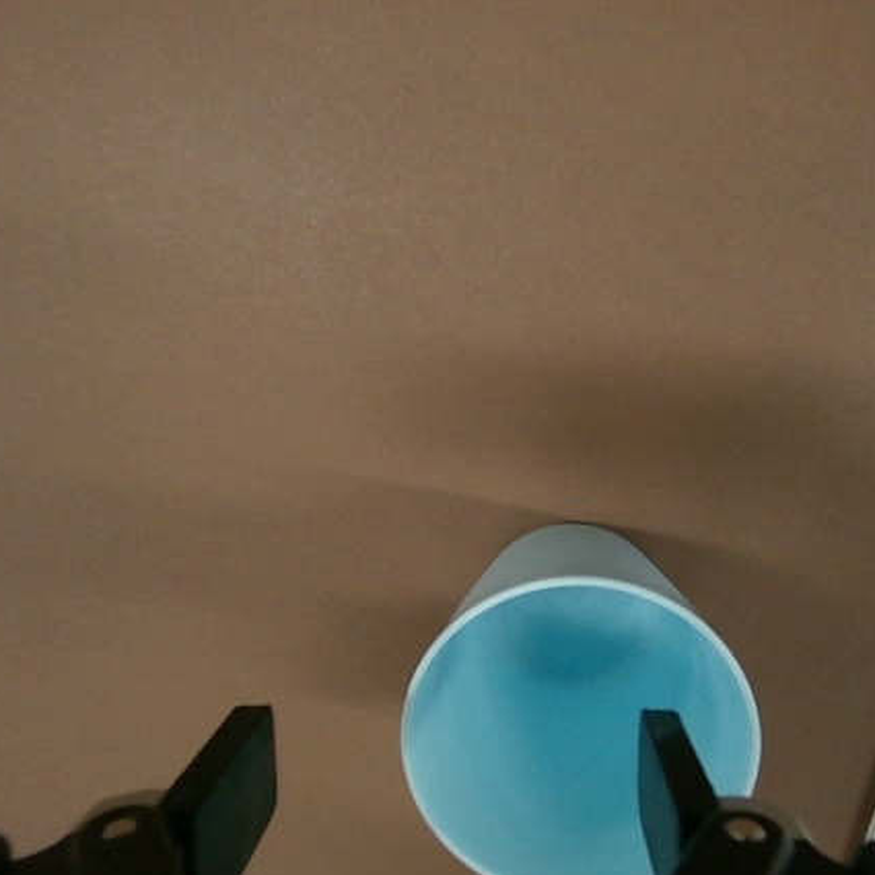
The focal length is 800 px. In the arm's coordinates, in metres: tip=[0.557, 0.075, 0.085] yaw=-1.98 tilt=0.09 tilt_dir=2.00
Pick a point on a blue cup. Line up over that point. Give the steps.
Blue cup: at (573, 639)
Where the gripper would land: (483, 646)
Offset right in the image ≈ 0.026 m
Offset up in the image ≈ -0.003 m
Image right, in the arm's axes = (cos(yaw), sin(yaw)) = (cos(-1.98), sin(-1.98)) = (-0.398, -0.917)
Image up, in the arm's axes = (-sin(yaw), cos(yaw)) = (0.917, -0.398)
Move = offset right × image right + offset up × image up = 0.026 × (-0.398, -0.917) + (-0.003) × (0.917, -0.398) = (-0.013, -0.023) m
Goal = tip + move = (0.557, 0.075) + (-0.013, -0.023) = (0.544, 0.052) m
Length of the move = √((-0.013)² + (-0.023)²) = 0.026 m
Lined up already (within 0.02 m)? 0.026 ≥ 0.02, so no
